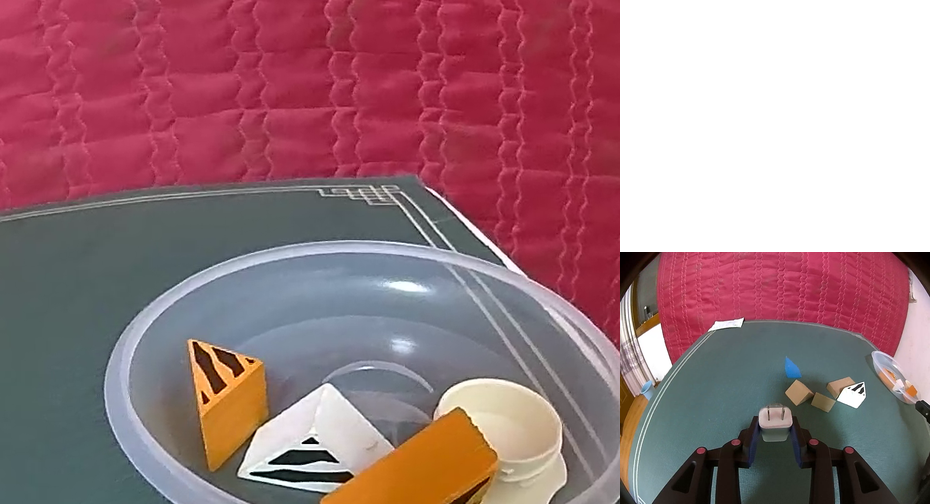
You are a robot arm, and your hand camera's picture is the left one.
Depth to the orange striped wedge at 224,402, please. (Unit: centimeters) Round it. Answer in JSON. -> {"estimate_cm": 20}
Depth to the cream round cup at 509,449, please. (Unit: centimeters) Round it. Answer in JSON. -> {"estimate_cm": 19}
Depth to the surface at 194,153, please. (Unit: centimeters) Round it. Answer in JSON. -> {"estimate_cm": 60}
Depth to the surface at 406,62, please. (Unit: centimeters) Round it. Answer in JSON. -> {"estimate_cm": 60}
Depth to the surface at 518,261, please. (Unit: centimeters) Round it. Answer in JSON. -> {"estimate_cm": 68}
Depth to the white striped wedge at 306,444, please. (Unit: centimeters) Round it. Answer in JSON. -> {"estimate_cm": 18}
